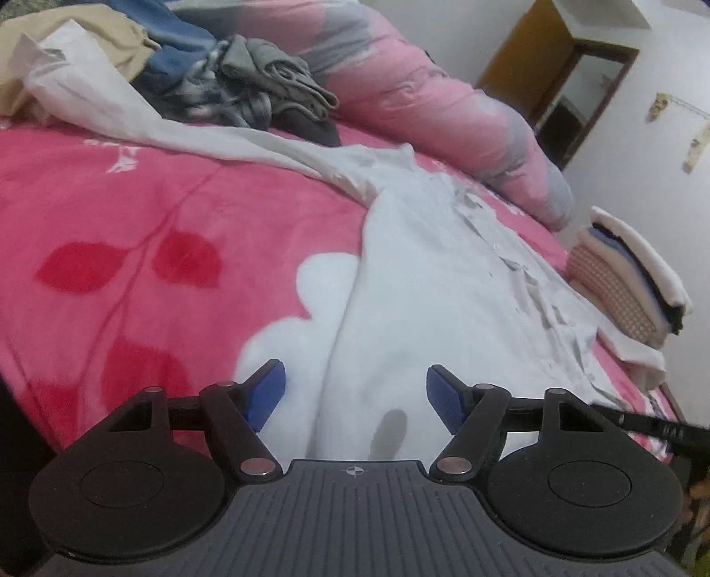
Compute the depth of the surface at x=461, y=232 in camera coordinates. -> It's roughly 47.1 cm from the lens.
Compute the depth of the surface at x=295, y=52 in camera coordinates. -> It's roughly 49.9 cm from the lens.
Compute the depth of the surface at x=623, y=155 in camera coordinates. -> It's roughly 136.4 cm from the lens.
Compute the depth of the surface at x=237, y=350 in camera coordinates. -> It's roughly 15.5 cm from the lens.
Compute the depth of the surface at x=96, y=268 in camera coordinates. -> It's roughly 13.7 cm from the lens.
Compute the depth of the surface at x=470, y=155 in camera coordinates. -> It's roughly 80.1 cm from the lens.
